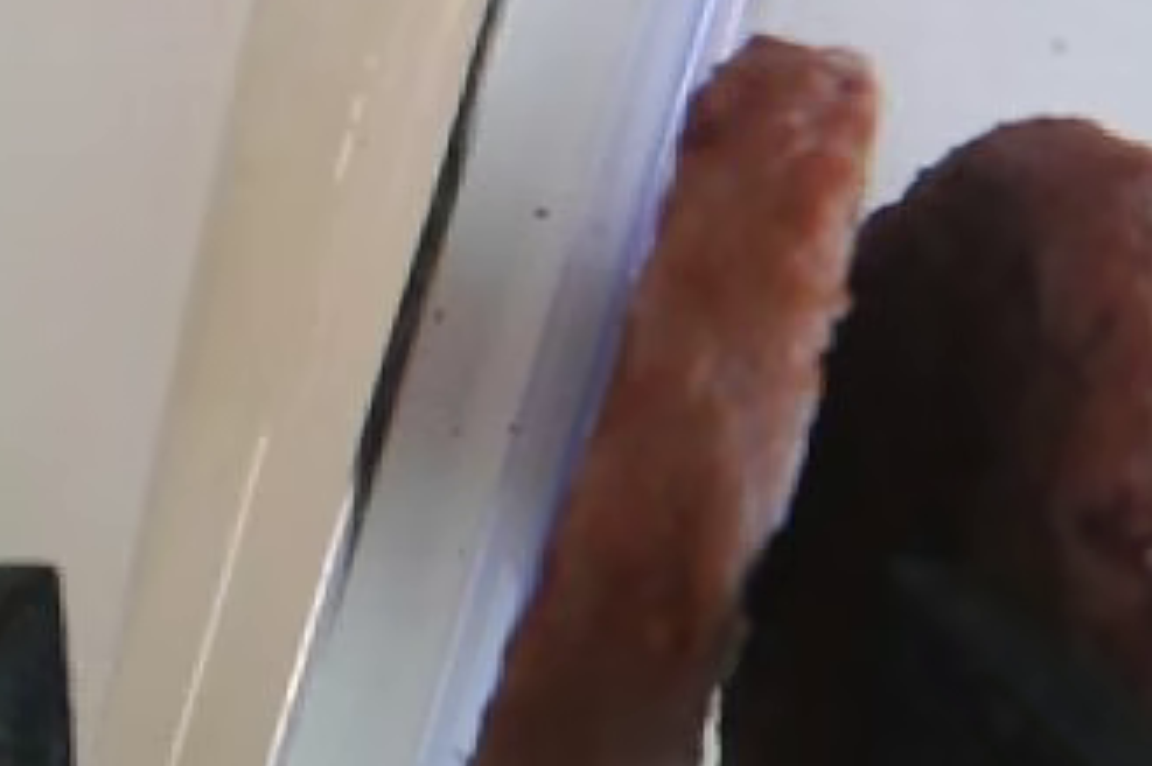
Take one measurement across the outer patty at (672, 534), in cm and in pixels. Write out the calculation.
Physical size ≈ 1.3 cm
Opposite edges: (565, 498), (751, 561)
Size in pixels = √((751 − 565)² + (561 − 498)²) = 196 px
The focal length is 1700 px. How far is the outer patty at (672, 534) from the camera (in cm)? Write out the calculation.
Depth = focal length × physical size ÷ size in pixels = 1700 × 1.3 ÷ 196 = 11.3 cm
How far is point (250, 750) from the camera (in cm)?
21.4
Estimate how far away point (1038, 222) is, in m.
0.141
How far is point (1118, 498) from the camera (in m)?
0.118
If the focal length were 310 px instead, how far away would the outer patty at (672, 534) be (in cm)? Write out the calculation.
Depth = focal length × physical size ÷ size in pixels = 310 × 1.3 ÷ 196 = 2.1 cm
